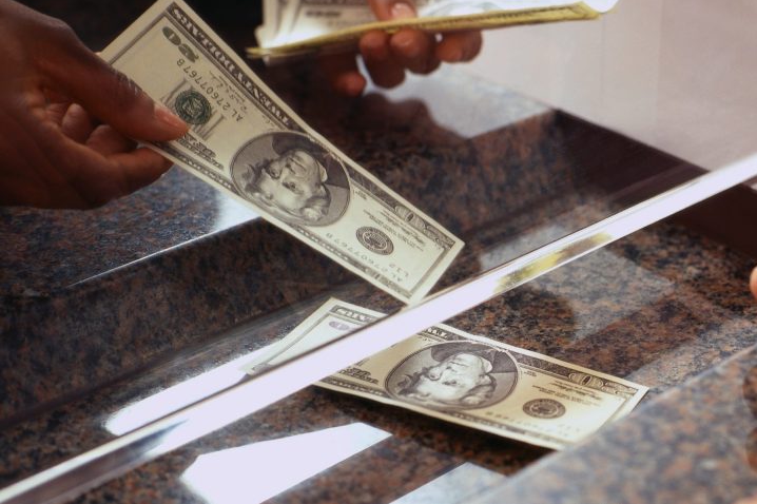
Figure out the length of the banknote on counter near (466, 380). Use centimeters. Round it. 14 cm
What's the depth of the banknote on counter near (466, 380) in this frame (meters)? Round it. 0.63 m
